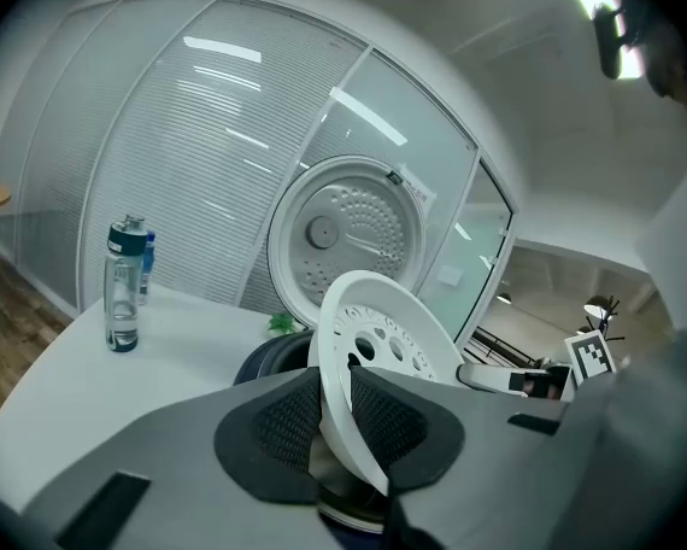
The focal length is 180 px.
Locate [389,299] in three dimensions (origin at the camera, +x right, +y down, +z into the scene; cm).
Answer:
(5.2, 2.8, 20.0)

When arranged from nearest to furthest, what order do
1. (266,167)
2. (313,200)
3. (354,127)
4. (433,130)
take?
(313,200) < (266,167) < (354,127) < (433,130)

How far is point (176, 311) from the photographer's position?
39.8 centimetres

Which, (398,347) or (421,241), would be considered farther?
(421,241)

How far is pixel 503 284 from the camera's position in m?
4.017

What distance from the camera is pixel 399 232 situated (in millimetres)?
306

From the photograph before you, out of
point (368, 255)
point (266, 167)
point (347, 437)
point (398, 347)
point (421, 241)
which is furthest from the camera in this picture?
point (266, 167)

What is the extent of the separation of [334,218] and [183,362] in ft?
1.367

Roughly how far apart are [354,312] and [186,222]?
962 millimetres

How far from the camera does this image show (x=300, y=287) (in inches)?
9.73

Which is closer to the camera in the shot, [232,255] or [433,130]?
[232,255]

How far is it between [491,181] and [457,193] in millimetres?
636

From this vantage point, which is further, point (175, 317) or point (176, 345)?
point (175, 317)

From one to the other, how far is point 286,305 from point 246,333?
1.213 ft

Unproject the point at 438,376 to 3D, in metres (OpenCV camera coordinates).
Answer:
(0.114, 0.121, 0.188)

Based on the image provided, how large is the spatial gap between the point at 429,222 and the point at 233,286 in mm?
1263

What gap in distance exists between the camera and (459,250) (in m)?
1.428

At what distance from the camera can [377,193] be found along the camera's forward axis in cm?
26.5

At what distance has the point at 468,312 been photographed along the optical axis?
1.719m

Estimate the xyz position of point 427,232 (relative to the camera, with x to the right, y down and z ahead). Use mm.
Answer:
(571, -292, 1175)

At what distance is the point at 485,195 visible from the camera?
137.9cm

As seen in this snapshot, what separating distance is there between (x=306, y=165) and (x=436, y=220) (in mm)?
915

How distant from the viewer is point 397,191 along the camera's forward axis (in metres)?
0.273
